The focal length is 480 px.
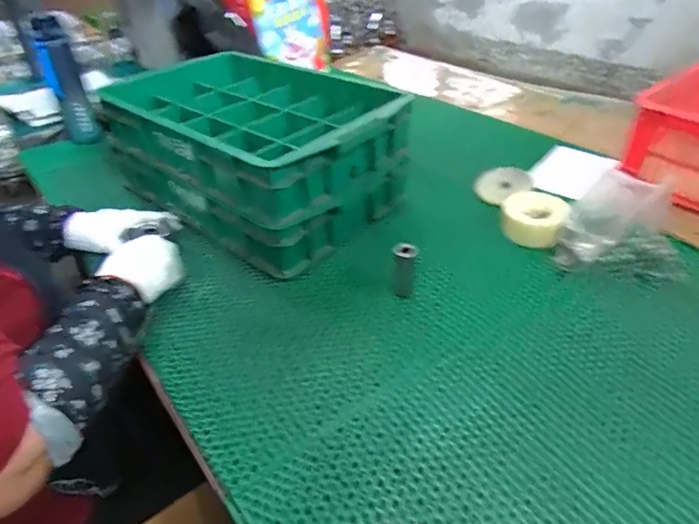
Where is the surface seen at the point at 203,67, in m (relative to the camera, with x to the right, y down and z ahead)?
(-0.312, -0.413, 1.025)

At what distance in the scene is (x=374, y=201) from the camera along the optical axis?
32.53 inches

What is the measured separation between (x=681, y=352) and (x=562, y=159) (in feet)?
1.611

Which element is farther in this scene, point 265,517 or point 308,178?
point 308,178

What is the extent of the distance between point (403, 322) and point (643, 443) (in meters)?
0.294

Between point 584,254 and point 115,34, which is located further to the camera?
point 115,34

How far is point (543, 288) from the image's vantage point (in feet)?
2.245

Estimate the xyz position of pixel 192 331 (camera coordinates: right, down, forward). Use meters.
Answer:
(-0.213, 0.094, 0.651)

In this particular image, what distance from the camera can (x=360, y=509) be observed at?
45.7 centimetres

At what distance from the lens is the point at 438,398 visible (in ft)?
1.820

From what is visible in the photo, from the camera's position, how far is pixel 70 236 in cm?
76.8

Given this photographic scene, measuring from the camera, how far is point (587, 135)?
109.6cm

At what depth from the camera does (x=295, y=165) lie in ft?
2.111

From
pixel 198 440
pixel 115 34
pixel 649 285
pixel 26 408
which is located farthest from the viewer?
pixel 115 34

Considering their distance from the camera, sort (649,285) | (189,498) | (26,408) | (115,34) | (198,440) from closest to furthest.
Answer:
(26,408), (198,440), (189,498), (649,285), (115,34)

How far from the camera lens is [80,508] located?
59.8cm

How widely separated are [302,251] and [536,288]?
0.344 metres

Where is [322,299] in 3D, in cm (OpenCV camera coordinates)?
(-3.9, 5.4, 69.0)

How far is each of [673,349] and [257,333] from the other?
1.692 ft

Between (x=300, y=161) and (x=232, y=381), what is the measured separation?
29.5cm

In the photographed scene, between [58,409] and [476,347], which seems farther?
[476,347]

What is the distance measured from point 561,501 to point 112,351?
1.624 feet

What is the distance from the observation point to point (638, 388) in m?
0.562
